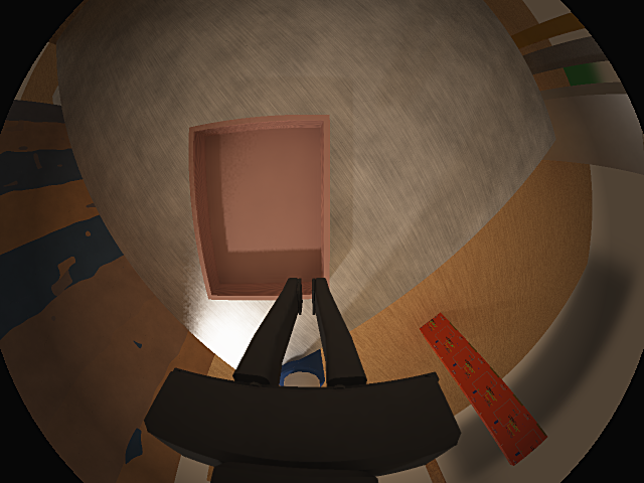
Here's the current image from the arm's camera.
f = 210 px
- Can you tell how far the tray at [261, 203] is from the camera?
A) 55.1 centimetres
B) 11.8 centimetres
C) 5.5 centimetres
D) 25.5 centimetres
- D
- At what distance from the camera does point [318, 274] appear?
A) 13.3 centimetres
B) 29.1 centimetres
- B
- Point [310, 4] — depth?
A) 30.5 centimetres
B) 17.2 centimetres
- B
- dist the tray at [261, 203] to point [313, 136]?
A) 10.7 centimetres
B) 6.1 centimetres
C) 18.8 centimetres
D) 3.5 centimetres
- A
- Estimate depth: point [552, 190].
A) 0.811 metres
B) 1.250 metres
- B
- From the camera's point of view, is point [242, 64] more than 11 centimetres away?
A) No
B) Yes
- B
